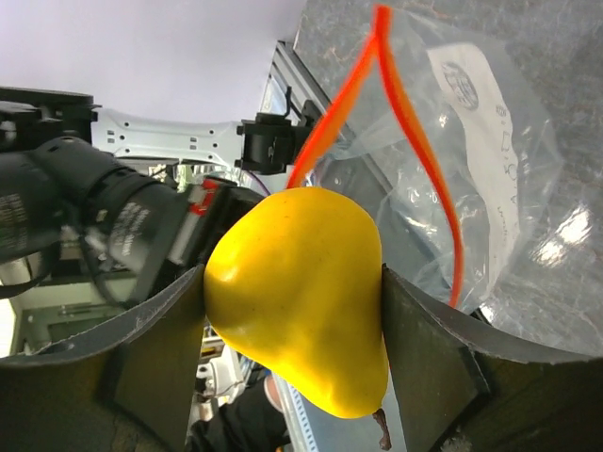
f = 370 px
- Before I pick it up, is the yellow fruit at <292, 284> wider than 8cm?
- no
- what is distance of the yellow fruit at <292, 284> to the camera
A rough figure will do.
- about 0.13m
